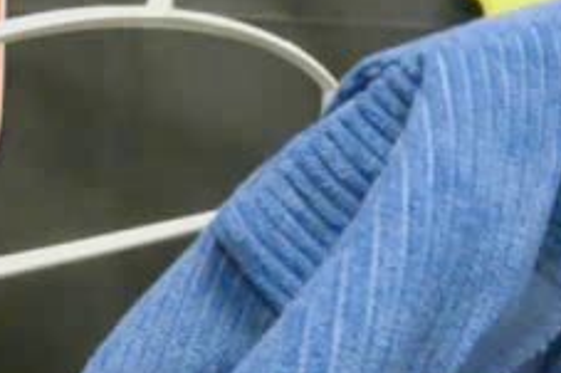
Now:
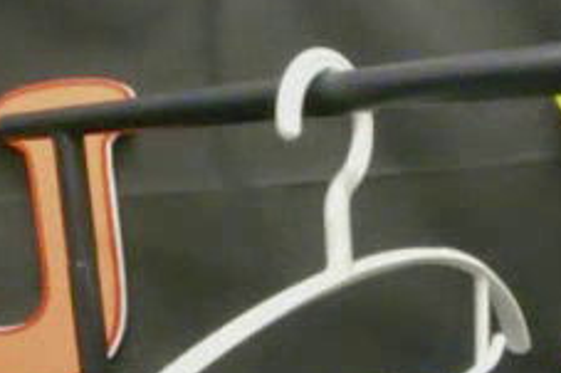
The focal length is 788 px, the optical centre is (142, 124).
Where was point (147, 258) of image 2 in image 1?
[27, 76]
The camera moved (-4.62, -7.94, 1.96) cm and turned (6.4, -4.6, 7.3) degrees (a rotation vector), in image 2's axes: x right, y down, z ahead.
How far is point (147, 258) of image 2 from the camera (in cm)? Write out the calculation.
In image 1: (27, 76)
Lens distortion: too large to triangulate
Estimated depth ≈ 58.8 cm
